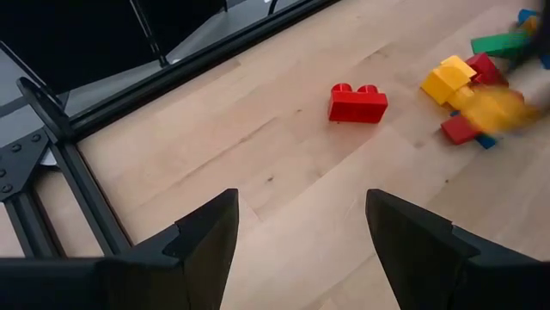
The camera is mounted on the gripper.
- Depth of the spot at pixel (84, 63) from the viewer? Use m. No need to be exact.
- Approximately 1.14 m.
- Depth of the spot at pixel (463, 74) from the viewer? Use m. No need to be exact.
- Approximately 0.34 m.
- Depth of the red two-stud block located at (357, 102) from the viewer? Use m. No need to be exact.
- Approximately 0.32 m.
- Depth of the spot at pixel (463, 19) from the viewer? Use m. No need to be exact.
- Approximately 0.44 m.
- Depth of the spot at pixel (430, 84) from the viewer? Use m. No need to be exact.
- Approximately 0.36 m.
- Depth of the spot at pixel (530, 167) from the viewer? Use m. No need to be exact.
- Approximately 0.33 m.
